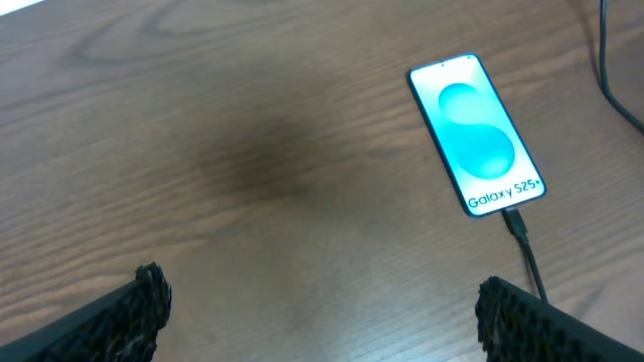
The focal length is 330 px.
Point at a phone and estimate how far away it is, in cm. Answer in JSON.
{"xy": [497, 181], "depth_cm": 29.3}
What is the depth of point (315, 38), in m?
0.354
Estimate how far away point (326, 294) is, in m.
0.276
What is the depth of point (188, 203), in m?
0.303
